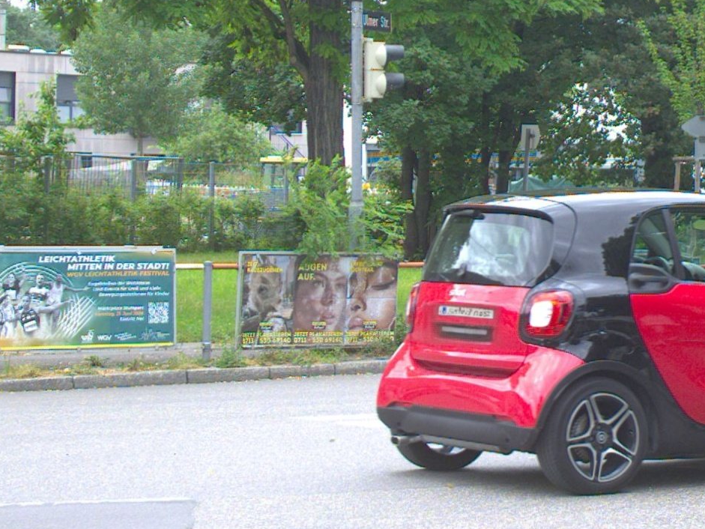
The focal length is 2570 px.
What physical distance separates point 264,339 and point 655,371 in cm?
1161

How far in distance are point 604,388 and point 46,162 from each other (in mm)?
37846

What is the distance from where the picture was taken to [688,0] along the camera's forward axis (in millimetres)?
47402

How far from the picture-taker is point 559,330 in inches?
493

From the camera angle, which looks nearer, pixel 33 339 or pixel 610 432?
pixel 610 432

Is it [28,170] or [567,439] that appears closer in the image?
[567,439]

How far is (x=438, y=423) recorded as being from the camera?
1267 cm

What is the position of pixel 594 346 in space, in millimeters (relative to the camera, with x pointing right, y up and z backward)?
(1191, -400, -12599)

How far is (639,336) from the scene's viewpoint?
12676mm

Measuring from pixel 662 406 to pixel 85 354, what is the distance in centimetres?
1262

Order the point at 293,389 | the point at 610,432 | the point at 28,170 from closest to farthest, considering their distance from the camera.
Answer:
the point at 610,432 < the point at 293,389 < the point at 28,170

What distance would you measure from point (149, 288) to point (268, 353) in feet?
4.53

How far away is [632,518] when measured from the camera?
11895 mm

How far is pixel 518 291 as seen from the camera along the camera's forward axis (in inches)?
490

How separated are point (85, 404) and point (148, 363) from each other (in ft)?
10.8

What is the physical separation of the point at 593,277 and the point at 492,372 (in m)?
0.73

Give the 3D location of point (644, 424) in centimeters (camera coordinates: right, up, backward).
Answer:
(144, -79, -1265)

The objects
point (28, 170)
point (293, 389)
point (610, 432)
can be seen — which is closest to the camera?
point (610, 432)

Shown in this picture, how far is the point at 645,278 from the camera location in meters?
12.7

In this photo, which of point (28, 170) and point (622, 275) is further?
point (28, 170)

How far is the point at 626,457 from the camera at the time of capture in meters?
12.7

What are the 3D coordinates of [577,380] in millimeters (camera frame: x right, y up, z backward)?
(1101, -565, -12573)

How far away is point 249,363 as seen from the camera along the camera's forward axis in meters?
23.7
